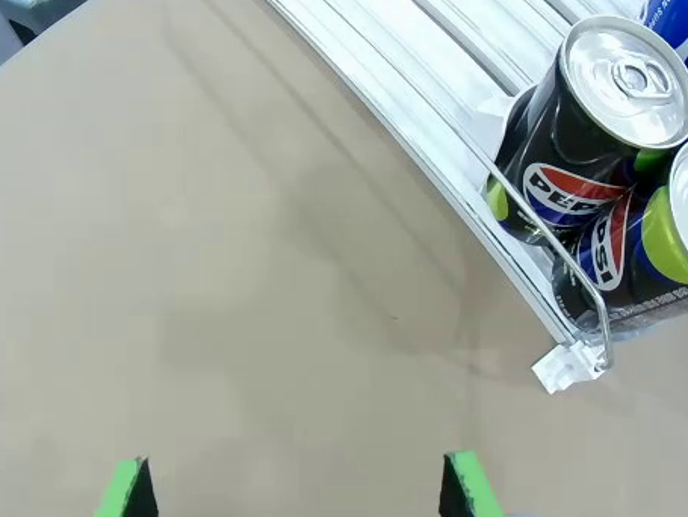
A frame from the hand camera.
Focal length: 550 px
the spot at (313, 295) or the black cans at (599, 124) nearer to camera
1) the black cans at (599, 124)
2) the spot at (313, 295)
1
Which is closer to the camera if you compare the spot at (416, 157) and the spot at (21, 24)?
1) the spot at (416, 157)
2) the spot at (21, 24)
1
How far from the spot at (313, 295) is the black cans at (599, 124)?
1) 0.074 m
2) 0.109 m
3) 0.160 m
3
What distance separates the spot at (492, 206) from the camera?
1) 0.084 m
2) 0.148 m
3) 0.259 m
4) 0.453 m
3
